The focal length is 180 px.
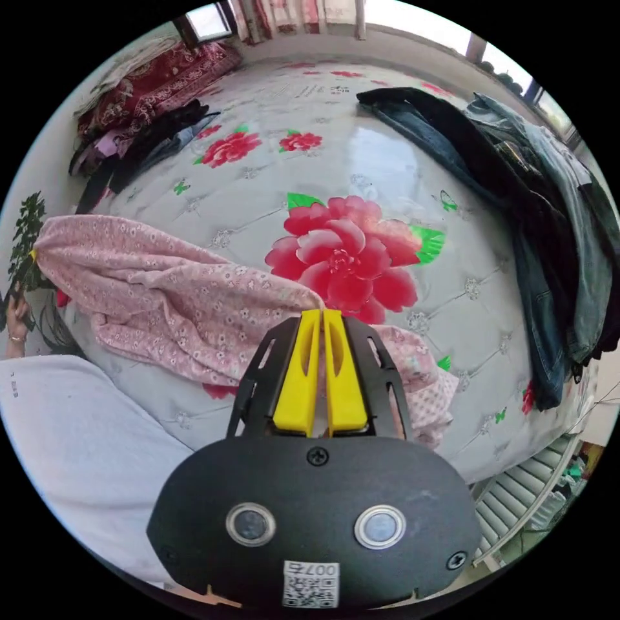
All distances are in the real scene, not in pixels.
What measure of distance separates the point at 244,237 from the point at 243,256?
0.028m

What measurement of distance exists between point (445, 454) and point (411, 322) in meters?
0.205

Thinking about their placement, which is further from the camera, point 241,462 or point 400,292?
point 400,292

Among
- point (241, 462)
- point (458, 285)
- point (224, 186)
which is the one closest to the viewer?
point (241, 462)

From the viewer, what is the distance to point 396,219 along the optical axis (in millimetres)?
214

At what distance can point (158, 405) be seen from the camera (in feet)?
0.673

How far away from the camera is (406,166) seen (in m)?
0.225

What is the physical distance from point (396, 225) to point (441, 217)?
0.282ft

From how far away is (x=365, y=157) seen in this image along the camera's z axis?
9.08 inches

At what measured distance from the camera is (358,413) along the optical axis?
0.061 meters

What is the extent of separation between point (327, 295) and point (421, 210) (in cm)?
19.5

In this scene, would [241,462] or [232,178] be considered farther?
[232,178]

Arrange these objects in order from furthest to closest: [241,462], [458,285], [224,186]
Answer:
[224,186]
[458,285]
[241,462]

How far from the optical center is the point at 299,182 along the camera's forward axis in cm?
23.0

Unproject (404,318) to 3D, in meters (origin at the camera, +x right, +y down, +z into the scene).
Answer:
(0.109, 0.001, 0.199)

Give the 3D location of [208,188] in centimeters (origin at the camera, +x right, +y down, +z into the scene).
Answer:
(-18.4, -22.7, 24.4)

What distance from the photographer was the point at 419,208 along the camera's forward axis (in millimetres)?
214

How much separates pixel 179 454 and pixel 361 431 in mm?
304

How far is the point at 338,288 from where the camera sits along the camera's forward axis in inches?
8.20

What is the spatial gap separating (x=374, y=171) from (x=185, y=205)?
33.2 centimetres

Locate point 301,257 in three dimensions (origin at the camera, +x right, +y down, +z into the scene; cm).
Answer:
(-1.3, -7.3, 21.5)

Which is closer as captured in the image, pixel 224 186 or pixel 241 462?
pixel 241 462

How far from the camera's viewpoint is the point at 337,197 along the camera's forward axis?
0.223 m
